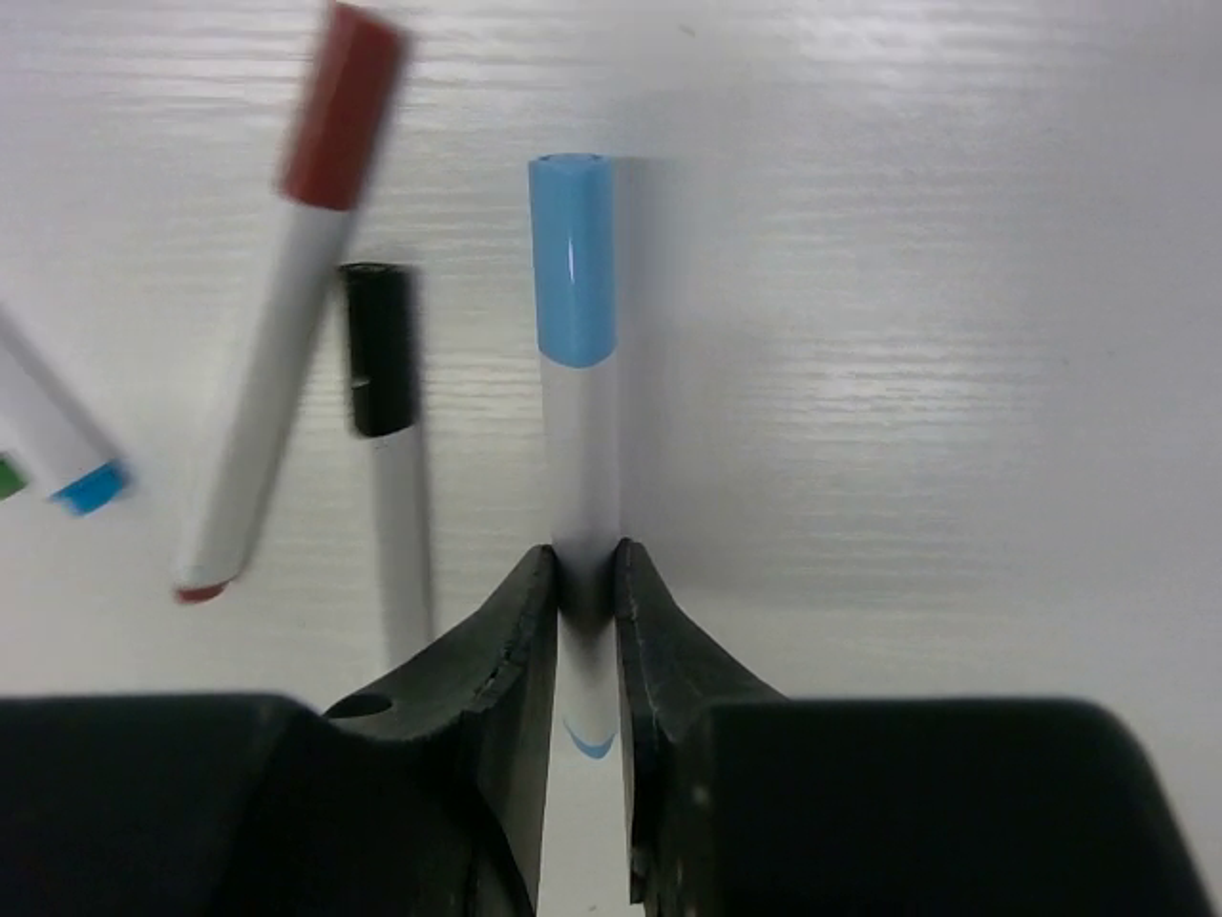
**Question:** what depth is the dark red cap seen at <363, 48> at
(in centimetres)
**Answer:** Its depth is about 12.0 centimetres.

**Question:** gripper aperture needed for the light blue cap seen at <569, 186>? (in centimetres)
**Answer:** 1.2 centimetres

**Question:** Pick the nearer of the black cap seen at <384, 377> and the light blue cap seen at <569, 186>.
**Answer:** Looks like the light blue cap.

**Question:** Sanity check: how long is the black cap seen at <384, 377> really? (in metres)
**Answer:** around 0.031 metres

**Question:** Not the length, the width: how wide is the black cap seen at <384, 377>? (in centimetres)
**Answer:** roughly 1.2 centimetres

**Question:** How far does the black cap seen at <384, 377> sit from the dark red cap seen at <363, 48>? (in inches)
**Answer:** Close to 2.1 inches.

